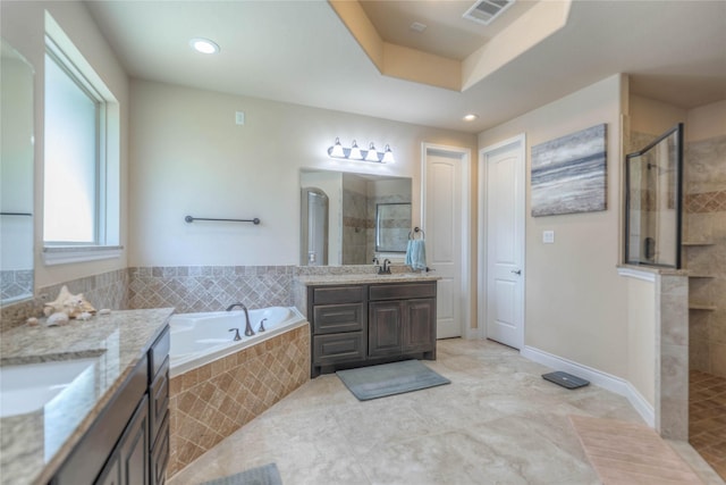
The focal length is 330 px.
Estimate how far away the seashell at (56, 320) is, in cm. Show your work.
Edge pixels: (46, 320), (69, 317)
Actual size ≈ 9.2 cm
Apparent size = √((69 − 46)² + (320 − 317)²) = 23 px
Depth = focal length × actual size / apparent size = 330 × 9.2 / 23 = 132.0 cm
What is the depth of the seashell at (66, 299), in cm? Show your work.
Edge pixels: (43, 306), (96, 309)
Actual size ≈ 23.0 cm
Apparent size = √((96 − 43)² + (309 − 306)²) = 53 px
Depth = focal length × actual size / apparent size = 330 × 23.0 / 53 = 143.2 cm
